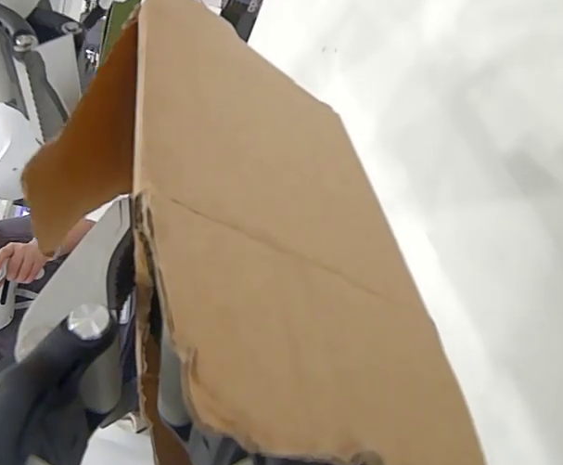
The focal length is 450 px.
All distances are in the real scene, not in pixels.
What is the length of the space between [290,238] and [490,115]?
8.58 inches

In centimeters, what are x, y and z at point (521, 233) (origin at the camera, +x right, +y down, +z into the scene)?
(11.8, -0.1, 25.3)

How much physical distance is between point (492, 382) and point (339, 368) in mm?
201

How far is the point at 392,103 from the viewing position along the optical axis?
1.131 feet

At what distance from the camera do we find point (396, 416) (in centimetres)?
8.9

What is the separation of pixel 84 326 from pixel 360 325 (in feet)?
0.18

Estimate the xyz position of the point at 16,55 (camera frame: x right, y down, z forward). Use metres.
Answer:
(-0.095, -0.065, 0.137)

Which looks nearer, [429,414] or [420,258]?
[429,414]

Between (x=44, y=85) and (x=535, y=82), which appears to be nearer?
(x=44, y=85)

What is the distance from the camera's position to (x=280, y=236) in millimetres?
99

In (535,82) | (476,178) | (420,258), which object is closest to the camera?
(535,82)

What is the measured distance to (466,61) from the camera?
29.0 centimetres

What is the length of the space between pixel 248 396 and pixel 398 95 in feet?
1.01

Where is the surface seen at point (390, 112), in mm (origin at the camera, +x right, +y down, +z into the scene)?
(78, -90, 345)

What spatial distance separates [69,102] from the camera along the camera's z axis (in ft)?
0.53

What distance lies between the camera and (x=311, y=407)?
0.08m

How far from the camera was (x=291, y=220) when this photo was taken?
10.4cm

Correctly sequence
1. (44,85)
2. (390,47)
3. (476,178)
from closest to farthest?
(44,85), (476,178), (390,47)

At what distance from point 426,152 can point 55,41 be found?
9.59 inches

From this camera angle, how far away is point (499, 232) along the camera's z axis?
26.4 centimetres

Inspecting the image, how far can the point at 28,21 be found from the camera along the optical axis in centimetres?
15.3

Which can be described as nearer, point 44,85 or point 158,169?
point 158,169

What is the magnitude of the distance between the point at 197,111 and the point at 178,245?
3.8 cm
